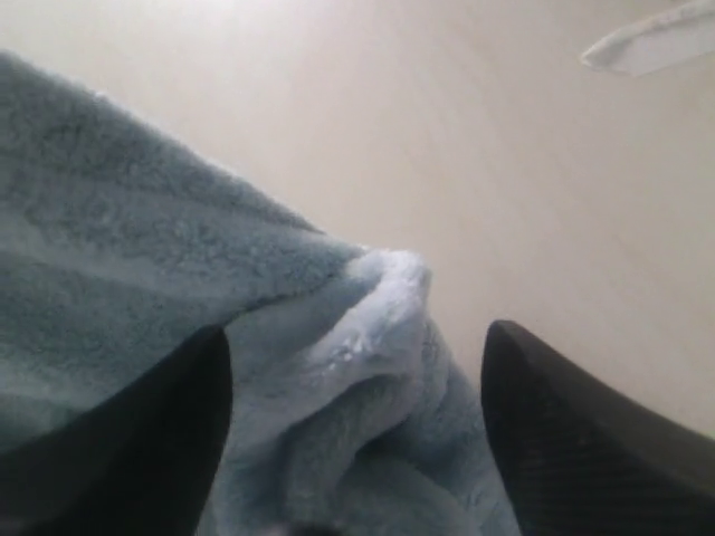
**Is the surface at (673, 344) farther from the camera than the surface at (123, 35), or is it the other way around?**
The more distant is the surface at (123, 35).

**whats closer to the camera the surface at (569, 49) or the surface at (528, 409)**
I'd say the surface at (528, 409).

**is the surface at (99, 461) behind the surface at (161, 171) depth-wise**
nope

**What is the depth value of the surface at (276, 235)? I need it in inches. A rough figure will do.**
It's roughly 6 inches from the lens.

